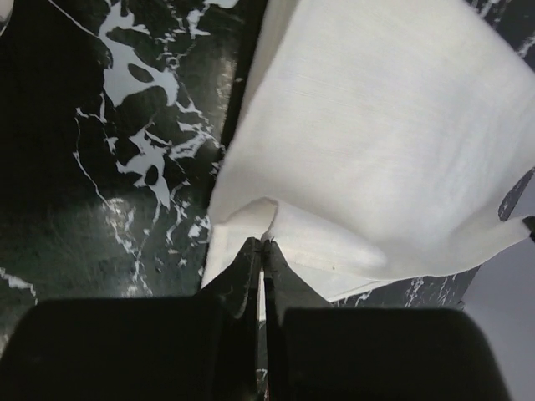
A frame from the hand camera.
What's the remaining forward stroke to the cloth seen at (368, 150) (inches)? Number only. 4
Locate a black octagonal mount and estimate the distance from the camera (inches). Not in view
